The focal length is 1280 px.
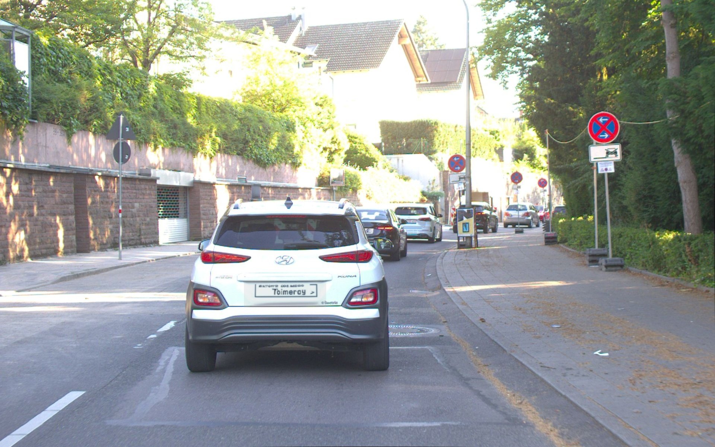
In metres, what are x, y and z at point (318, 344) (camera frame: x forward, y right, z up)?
(10.59, -0.30, -1.04)

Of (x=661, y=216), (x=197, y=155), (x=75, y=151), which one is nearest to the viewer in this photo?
(x=661, y=216)

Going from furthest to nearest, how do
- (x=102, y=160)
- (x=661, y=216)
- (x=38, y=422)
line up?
(x=102, y=160) > (x=661, y=216) > (x=38, y=422)

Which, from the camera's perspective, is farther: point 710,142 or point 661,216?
point 661,216

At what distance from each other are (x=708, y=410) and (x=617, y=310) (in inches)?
292

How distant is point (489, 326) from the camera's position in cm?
1500

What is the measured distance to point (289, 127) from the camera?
209ft

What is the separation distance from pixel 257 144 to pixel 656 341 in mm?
46565

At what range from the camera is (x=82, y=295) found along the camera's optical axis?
20.9 m

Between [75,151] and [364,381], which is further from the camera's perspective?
[75,151]

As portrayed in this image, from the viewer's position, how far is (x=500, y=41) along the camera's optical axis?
56.5m

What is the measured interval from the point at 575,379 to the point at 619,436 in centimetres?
256

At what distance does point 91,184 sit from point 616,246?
16023mm

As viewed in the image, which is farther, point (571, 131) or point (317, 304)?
point (571, 131)

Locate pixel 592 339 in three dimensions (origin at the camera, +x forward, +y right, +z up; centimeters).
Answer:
(1309, 243, -123)

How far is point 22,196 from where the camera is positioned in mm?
30306

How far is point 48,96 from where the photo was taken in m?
34.7

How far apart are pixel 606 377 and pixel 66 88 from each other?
27117 millimetres

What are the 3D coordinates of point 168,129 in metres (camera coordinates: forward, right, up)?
(45.68, -6.68, 3.19)

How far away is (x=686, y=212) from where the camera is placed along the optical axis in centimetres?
2784

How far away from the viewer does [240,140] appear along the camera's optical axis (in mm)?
55633

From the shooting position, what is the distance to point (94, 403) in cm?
976

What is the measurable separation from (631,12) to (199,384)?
25100 millimetres
